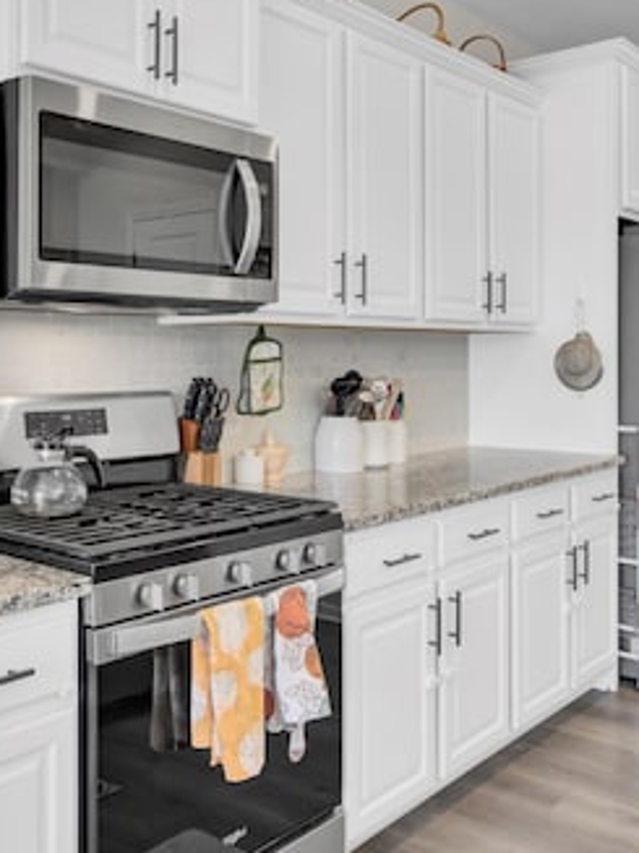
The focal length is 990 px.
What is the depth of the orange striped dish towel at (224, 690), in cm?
191.6
